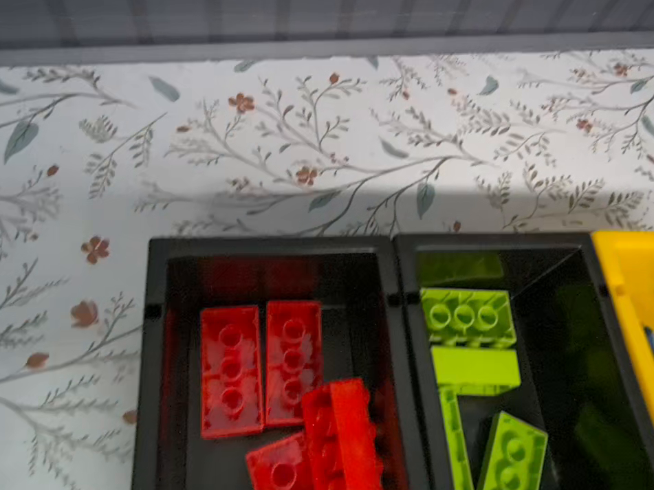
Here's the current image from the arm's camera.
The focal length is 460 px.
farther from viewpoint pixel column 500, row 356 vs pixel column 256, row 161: pixel column 256, row 161
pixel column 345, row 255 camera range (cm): 23.6
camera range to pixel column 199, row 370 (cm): 26.4
